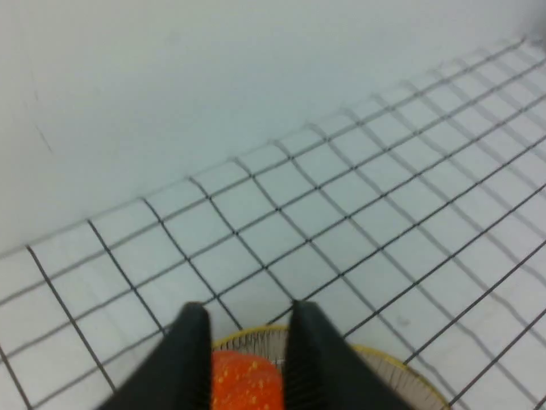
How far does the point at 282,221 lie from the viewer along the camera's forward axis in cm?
43.4

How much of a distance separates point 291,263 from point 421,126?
236 mm

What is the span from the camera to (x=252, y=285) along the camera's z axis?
15.36 inches

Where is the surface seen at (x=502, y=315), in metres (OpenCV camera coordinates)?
(0.181, 0.087, 0.419)

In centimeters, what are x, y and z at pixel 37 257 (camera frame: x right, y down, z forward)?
(-17.2, 3.9, 36.7)

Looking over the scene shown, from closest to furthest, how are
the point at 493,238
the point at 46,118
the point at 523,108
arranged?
the point at 46,118
the point at 493,238
the point at 523,108

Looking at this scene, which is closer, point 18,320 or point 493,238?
point 18,320

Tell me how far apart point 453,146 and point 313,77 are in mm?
174

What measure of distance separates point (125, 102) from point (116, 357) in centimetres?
16.8

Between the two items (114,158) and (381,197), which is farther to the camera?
(381,197)

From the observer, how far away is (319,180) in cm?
47.2

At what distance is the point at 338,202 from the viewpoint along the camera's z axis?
0.459 m

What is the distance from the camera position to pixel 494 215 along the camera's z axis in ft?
1.598

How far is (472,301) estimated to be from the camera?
422 millimetres

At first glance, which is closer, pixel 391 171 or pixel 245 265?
pixel 245 265

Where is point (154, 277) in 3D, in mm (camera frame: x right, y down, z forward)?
(-88, 54, 377)

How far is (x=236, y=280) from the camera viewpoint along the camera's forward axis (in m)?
0.389

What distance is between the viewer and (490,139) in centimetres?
56.0

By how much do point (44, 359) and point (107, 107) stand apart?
6.58 inches

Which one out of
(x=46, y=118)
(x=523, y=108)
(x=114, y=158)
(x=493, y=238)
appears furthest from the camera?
(x=523, y=108)

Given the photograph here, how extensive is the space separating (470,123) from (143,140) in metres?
0.365

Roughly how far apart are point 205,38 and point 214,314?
7.50 inches

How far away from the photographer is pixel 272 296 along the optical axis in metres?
0.387
